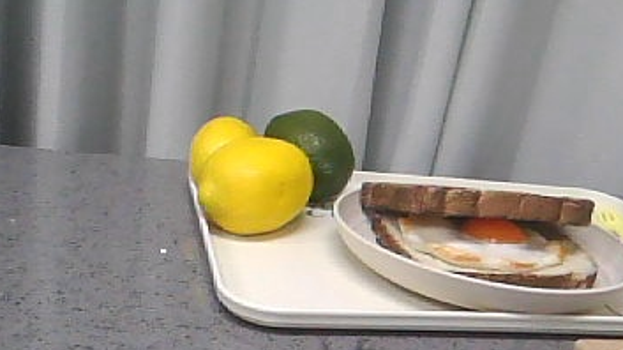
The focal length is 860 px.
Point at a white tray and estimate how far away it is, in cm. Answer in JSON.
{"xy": [288, 278], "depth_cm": 51.6}
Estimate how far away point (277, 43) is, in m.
0.736
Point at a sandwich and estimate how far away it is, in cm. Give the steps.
Location: (487, 234)
Opposite edges: (373, 226), (575, 243)
Span in the image = √((575 - 373)² + (243 - 226)²) = 203 px
Actual span ≈ 13.7 cm
Depth = focal length · actual span / span in the image = 860 · 13.7 / 203 = 58.0 cm
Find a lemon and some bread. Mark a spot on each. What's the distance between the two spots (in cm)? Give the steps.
Lemon: pixel (256, 181), depth ≈ 54.7 cm
Bread: pixel (406, 198), depth ≈ 54.6 cm
Difference across the image ≈ 9.6 cm
Depth difference = 54.7 - 54.6 = 0.1 cm
Straight-line distance = √(difference across the image² + depth difference²) = √(9.6² + 0.1²) = 9.6 cm
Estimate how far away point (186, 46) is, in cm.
70.0
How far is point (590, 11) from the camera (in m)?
0.806
